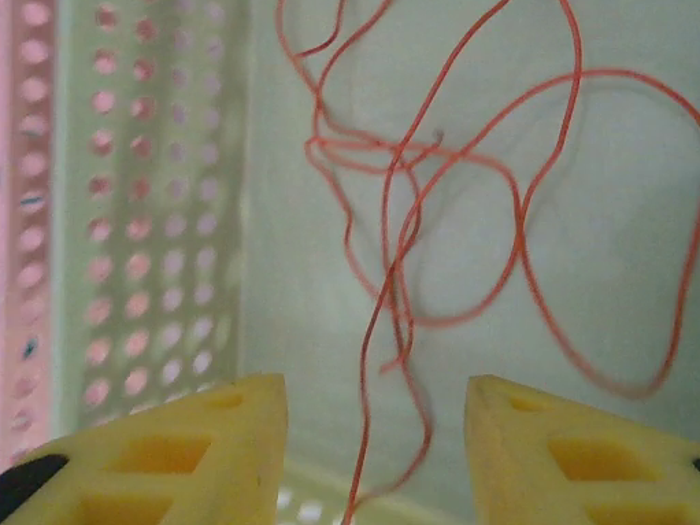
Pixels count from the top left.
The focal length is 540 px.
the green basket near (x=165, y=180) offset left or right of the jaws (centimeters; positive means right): -8.3
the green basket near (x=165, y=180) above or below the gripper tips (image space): above
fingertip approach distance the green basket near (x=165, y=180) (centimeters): 12.5
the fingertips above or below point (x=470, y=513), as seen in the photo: above
